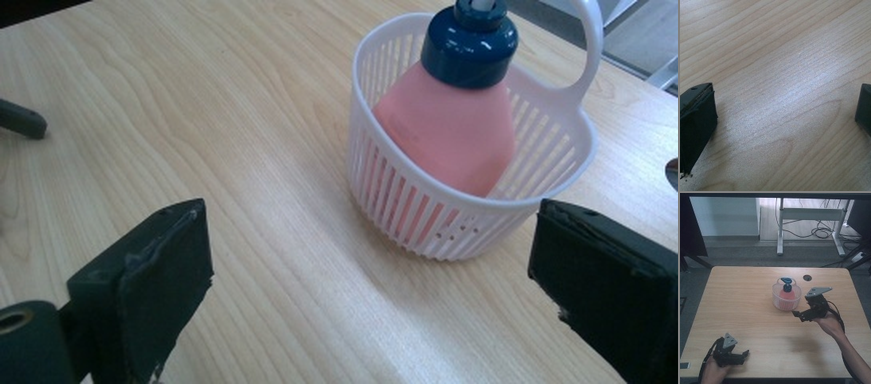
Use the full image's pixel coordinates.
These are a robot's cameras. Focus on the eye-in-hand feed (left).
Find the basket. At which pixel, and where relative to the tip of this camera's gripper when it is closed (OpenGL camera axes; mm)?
(471,216), offset (51, -5, -45)

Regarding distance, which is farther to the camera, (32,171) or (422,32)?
(32,171)

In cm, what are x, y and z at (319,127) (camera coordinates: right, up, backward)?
(-1.6, 5.4, -29.2)

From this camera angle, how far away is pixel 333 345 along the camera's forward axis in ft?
0.651

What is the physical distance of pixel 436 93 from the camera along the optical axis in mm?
154

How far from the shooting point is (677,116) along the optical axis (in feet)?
0.992

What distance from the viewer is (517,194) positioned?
0.221 meters

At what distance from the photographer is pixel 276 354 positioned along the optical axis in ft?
0.643

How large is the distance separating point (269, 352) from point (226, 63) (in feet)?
0.879

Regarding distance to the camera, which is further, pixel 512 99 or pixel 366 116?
pixel 512 99

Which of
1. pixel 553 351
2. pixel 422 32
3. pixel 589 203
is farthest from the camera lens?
pixel 589 203

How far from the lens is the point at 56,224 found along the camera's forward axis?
24.1 cm

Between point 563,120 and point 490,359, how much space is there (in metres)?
0.136

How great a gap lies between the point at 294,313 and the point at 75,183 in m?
0.197

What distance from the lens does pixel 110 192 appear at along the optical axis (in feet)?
0.838

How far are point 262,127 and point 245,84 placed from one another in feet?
0.195

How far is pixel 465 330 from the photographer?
0.668 ft

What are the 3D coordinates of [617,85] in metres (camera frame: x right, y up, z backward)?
(0.262, 0.099, -0.323)
